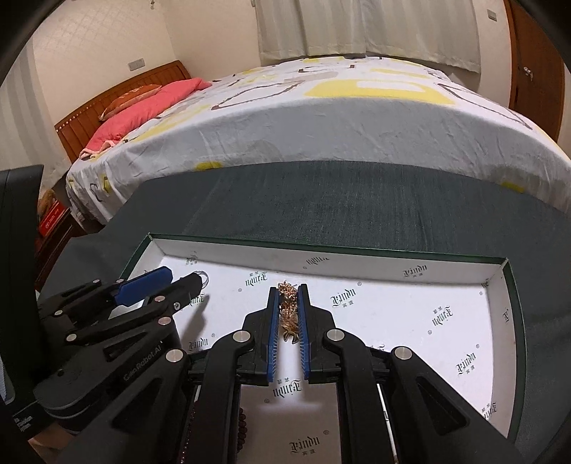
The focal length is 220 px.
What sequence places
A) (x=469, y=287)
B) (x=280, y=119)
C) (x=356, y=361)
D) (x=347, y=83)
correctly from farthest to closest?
1. (x=347, y=83)
2. (x=280, y=119)
3. (x=469, y=287)
4. (x=356, y=361)

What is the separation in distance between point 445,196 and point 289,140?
0.241 meters

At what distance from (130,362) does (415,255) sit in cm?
16.5

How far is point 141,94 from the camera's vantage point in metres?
0.862

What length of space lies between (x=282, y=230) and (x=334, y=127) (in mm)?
177

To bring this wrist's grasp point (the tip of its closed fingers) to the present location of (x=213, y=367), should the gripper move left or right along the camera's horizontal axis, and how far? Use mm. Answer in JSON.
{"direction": "left", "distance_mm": 25}

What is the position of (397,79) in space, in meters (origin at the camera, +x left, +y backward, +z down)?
(-0.255, -0.365, -0.378)

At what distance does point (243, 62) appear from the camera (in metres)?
1.335

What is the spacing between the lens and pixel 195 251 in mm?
190

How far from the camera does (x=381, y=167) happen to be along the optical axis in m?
0.272

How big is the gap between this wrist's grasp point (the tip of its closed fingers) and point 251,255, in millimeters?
57

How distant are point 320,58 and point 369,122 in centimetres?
134.7

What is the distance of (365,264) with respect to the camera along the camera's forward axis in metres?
0.146

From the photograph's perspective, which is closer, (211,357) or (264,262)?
(211,357)

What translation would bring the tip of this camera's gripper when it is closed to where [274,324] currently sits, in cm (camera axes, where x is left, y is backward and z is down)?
(0.7, 4.0, 0.0)

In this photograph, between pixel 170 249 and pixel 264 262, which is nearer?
pixel 264 262

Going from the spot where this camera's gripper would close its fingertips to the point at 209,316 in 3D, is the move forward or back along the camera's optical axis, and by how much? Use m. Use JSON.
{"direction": "forward", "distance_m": 0.032}

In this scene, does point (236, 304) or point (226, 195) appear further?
point (226, 195)

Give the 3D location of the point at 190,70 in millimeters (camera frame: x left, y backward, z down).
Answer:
(921, -1427, -1576)

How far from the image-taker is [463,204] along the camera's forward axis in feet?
0.654

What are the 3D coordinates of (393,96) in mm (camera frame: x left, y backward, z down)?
(-153, -243, -209)

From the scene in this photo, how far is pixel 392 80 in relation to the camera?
35.0 cm

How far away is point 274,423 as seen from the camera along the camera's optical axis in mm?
101

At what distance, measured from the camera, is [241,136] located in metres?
0.344

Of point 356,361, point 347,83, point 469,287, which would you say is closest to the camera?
point 356,361

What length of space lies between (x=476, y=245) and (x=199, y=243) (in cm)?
27.0
